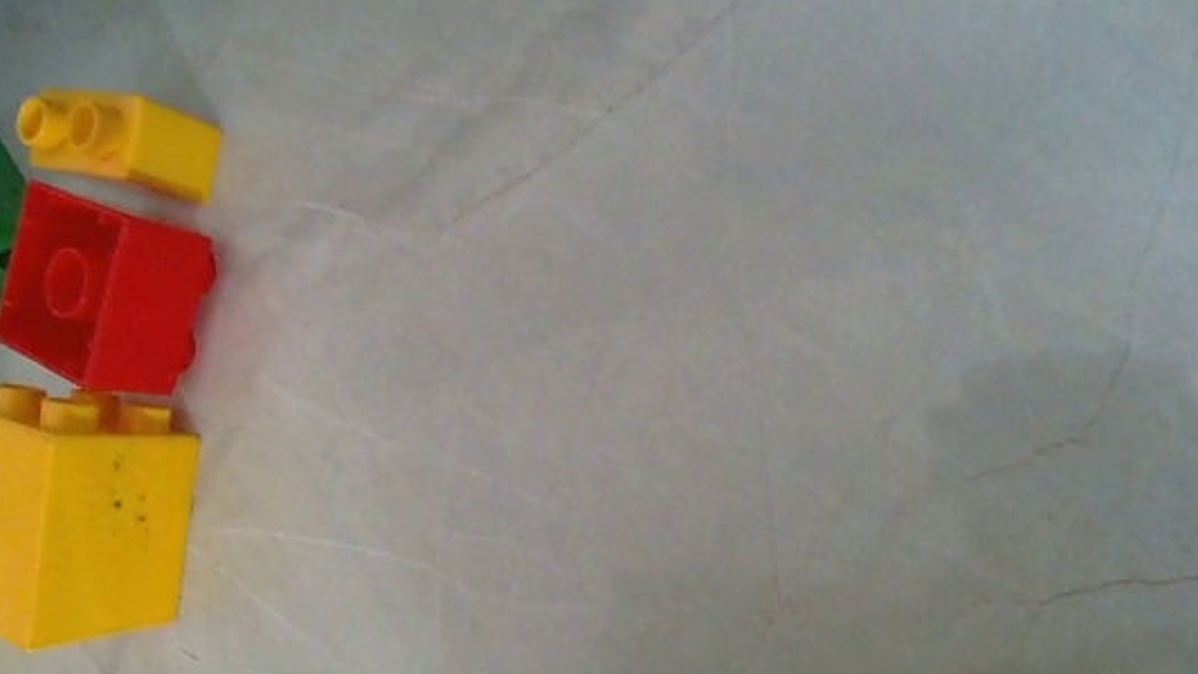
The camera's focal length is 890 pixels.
Prompt: Looking at this photo directly, which side of the picture is the yellow block seen at column 66, row 513 on, left or right?
A) left
B) right
Response: A

Prompt: Counting pixel rows from the top of the image, which of the red block seen at column 106, row 288 or the yellow block seen at column 66, row 513 has the higher row index?
A) the yellow block
B) the red block
Response: A

Prompt: If the robot shifts sideways to the camera's right, does it go away from or toward the red block seen at column 106, row 288?
A) away from
B) toward
Response: A

Prompt: Which edge of the photo, right or left, is the red block seen at column 106, row 288 nearer to?
A) left
B) right
Response: A

